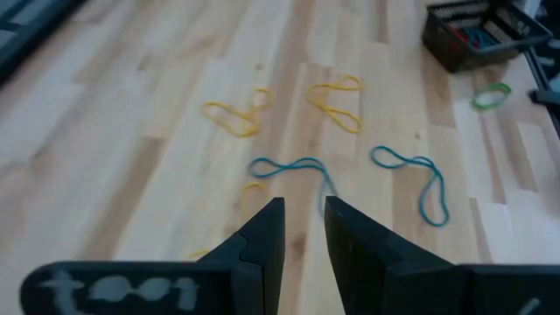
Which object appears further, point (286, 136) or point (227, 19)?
point (227, 19)

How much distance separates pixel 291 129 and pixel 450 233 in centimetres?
21.0

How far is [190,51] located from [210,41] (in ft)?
0.12

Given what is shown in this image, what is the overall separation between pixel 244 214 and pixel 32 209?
0.683 ft

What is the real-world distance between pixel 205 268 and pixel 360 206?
0.29 metres

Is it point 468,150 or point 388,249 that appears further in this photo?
point 468,150

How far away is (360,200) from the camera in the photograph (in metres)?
0.31

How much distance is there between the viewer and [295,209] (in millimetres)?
300

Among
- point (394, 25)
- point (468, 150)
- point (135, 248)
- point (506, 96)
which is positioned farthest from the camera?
point (394, 25)

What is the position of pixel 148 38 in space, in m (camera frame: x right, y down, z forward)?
(-0.198, -0.180, 0.417)

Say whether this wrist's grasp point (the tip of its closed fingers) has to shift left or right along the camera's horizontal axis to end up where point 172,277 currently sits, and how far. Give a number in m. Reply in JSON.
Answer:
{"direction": "left", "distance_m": 0.024}

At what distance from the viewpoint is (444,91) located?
0.41 meters

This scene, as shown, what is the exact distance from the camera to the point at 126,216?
28.1cm

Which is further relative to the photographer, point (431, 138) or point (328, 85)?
point (328, 85)

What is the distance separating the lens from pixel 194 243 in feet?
0.90

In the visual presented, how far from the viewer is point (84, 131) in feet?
1.07

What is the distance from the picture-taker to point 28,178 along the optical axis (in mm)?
293

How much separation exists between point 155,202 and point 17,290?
5.04 inches

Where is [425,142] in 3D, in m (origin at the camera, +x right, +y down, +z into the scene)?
(0.184, -0.023, 0.361)

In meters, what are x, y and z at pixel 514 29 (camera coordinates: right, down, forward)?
(0.373, -0.210, 0.448)

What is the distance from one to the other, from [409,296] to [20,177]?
38.2cm

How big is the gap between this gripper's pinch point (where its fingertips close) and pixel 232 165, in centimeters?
22.1

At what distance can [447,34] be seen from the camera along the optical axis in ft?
1.33

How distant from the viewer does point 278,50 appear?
0.43 metres

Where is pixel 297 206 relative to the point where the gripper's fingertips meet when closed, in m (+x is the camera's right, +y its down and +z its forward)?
(0.007, 0.029, 0.193)

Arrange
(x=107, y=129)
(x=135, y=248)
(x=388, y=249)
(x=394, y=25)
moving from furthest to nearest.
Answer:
(x=394, y=25) > (x=107, y=129) > (x=135, y=248) > (x=388, y=249)

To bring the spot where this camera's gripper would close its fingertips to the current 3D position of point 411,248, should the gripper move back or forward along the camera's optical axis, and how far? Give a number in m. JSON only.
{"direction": "back", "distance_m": 0.043}
